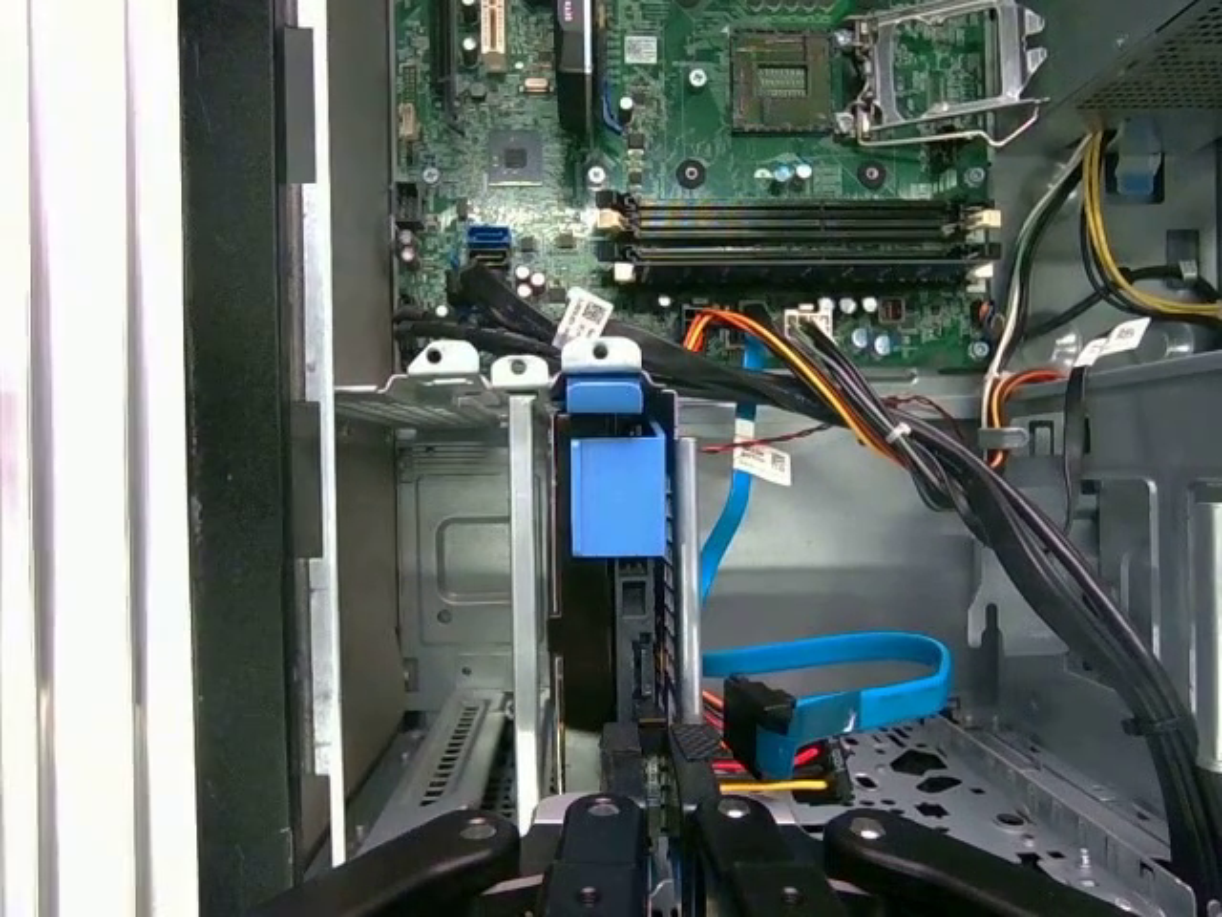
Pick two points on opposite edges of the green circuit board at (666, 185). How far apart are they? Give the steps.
Real span ≈ 24.4 cm
Edges: (396, 185), (988, 185)
Span in pixels = 988 - 396 = 592 px
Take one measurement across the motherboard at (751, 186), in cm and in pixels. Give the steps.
Real span ≈ 24.6 cm
Edges: (394, 186), (990, 186)
Span in pixels = 990 - 394 = 596 px
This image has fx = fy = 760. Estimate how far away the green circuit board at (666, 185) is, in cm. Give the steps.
Depth = focal length · real span / span in pixels = 760 · 24.4 / 592 = 31.3 cm
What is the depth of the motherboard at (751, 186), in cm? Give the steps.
Depth = focal length · real span / span in pixels = 760 · 24.6 / 596 = 31.4 cm
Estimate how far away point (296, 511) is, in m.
0.153
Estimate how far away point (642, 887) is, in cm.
8.8
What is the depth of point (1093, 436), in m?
0.258
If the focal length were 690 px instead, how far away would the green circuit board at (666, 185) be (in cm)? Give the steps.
Depth = focal length · real span / span in pixels = 690 · 24.4 / 592 = 28.4 cm
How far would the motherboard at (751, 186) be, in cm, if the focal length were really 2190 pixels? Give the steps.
Depth = focal length · real span / span in pixels = 2190 · 24.6 / 596 = 90.4 cm
